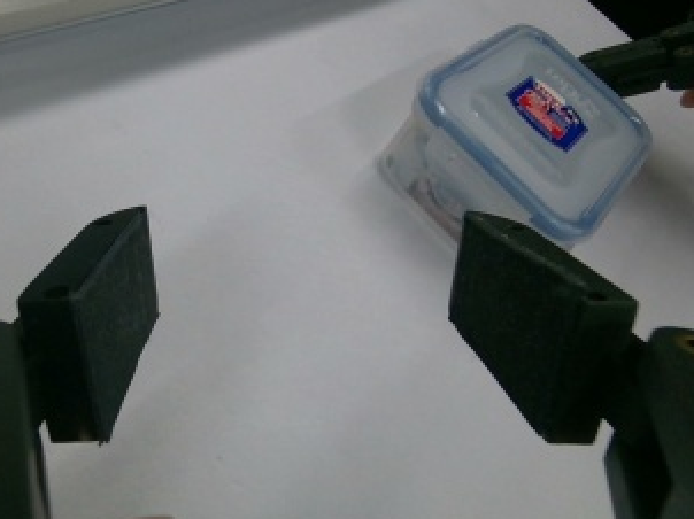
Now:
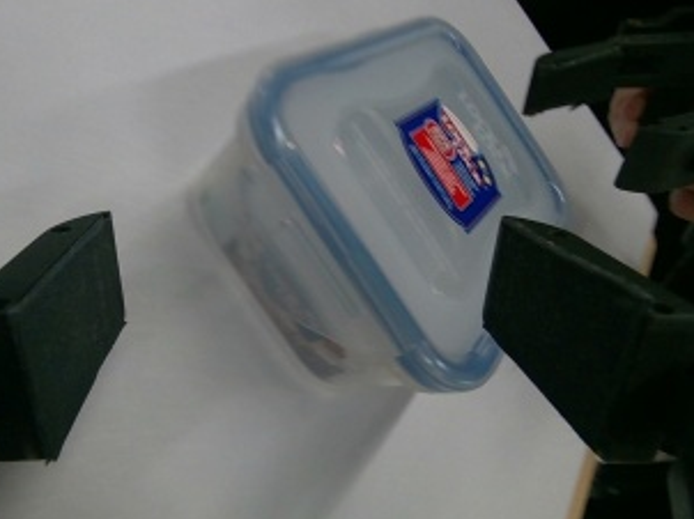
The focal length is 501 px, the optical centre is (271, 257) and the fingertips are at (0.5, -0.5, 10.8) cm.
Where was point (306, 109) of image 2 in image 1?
[452, 94]
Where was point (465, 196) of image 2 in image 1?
[560, 131]
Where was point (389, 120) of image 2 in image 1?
[501, 94]
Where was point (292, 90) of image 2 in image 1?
[443, 85]
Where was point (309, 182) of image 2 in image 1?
[463, 132]
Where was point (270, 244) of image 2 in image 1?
[442, 173]
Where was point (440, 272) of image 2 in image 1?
[550, 173]
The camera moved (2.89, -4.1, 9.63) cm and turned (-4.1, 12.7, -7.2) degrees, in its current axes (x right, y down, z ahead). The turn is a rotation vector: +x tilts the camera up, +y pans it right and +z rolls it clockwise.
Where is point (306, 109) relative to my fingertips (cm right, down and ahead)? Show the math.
In image 1: (452, 94)
Lens distortion: small
Corrected for the turn = (452, 94) rotated by (4.1, -12.7, 7.2) degrees = (357, 81)
Parallax in x = 357 - 306 = 51 px
Pixels from centre = 357 - 271 = 86 px
Depth = (focal length * move right - pixels from centre * move ahead) / parallax = (501 * 2.89 - 86 * 9.63) / 51 = (1447.89 - 828.18) / 51 = 619.71 / 51 = 12.2 cm
Right of the camera = (x - centre x) * depth / focal length = (306 - 271) * 12.2 / 501 = 0.9 cm
Down from the camera = (y - centre y) * depth / focal length = (109 - 257) * 12.2 / 501 = -3.6 cm
From the fingertips = (right, down, depth) - fingertips = (0.9, -3.6, 12.2) - (0.5, -0.5, 10.8) = (0.4, -3.1, 1.4) cm
Would closing now pinch that exact spot? no
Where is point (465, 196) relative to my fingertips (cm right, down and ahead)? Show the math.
In image 1: (560, 131)
Lens distortion: small
Corrected for the turn = (560, 131) rotated by (4.1, -12.7, 7.2) degrees = (445, 134)
Parallax in y = 134 - 196 = -62 px
Pixels from centre = 134 - 257 = -123 px
Depth = (focal length * move down - pixels from centre * move ahead) / parallax = (501 * (-4.1) - (-123) * 9.63) / (-62) = (-2054.1 - (-1184.49)) / (-62) = -869.61 / (-62) = 14.0 cm
Right of the camera = (x - centre x) * depth / focal length = (465 - 271) * 14.0 / 501 = 5.4 cm
Down from the camera = (y - centre y) * depth / focal length = (196 - 257) * 14.0 / 501 = -1.7 cm
From the fingertips = (right, down, depth) - fingertips = (5.4, -1.7, 14.0) - (0.5, -0.5, 10.8) = (4.9, -1.2, 3.2) cm
Would closing now pinch that exact spot? no
